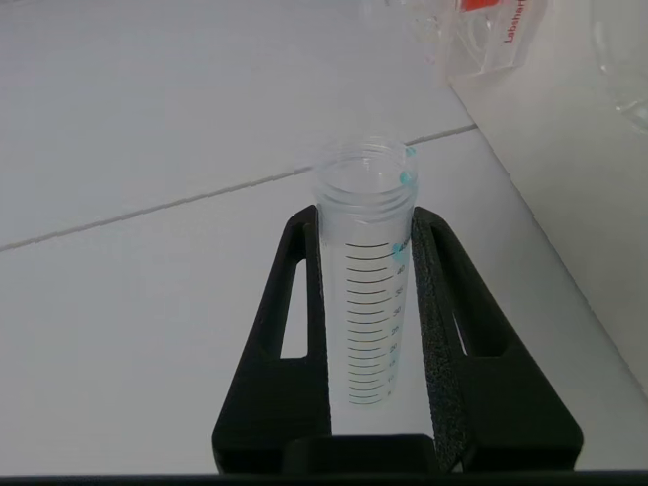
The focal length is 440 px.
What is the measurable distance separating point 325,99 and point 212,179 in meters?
0.149

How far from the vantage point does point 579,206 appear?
33.3 cm

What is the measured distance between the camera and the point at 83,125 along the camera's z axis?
1.509 feet

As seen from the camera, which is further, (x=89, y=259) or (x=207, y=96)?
(x=207, y=96)

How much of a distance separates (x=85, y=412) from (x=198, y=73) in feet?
1.181

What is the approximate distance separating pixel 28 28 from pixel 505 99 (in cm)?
57.5

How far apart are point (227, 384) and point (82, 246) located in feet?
0.611

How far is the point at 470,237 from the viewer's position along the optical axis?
0.372m

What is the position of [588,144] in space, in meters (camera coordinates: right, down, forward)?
(0.191, -0.071, 0.308)

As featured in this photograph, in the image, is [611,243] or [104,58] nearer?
[611,243]

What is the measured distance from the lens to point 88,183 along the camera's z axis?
42.2 centimetres

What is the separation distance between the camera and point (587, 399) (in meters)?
0.304

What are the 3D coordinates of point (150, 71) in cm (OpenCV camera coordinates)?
(-19.8, -19.6, 49.7)

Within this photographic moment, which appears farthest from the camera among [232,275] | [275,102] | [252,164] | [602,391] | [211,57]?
[211,57]

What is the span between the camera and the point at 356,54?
494 mm

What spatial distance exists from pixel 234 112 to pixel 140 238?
0.166 meters

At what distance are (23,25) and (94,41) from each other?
10.9 cm

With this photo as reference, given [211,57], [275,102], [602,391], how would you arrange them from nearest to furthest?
1. [602,391]
2. [275,102]
3. [211,57]

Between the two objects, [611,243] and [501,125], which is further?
[501,125]

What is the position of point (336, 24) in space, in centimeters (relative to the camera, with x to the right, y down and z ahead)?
(1.5, -26.3, 52.0)

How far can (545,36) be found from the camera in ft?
1.019

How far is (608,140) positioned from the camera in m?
0.292

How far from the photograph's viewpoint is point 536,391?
7.2 centimetres
